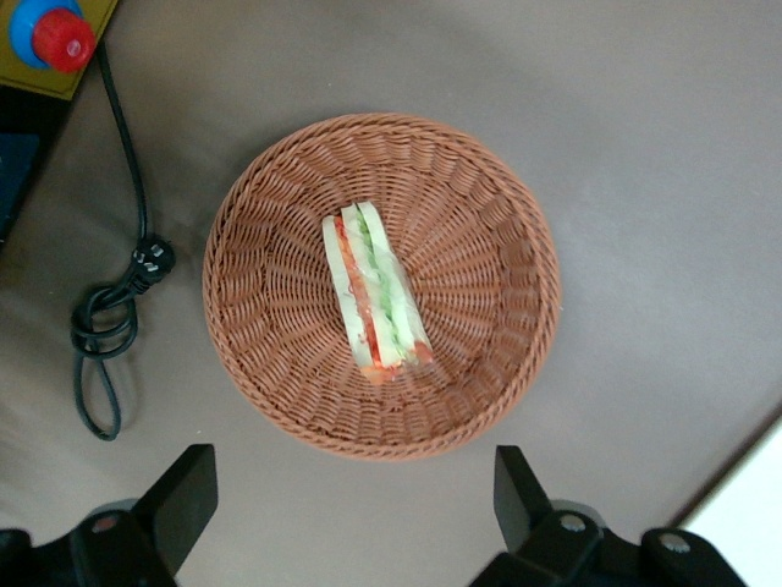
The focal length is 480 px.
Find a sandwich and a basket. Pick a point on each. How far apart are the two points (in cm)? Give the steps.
Sandwich: at (372, 294), depth ~ 34.7 cm
Basket: at (276, 366), depth ~ 43.8 cm
Offset in the image plane ~ 11.3 cm
Depth offset = 43.8 - 34.7 = 9.1 cm
Distance = sqrt(offset in the image plane**2 + depth offset**2) = sqrt(11.3**2 + 9.1**2) = 14.5 cm
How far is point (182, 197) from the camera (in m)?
0.433
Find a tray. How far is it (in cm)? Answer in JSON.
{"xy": [747, 515], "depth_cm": 47.1}
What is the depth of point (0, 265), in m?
0.459
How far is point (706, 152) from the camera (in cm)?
39.7
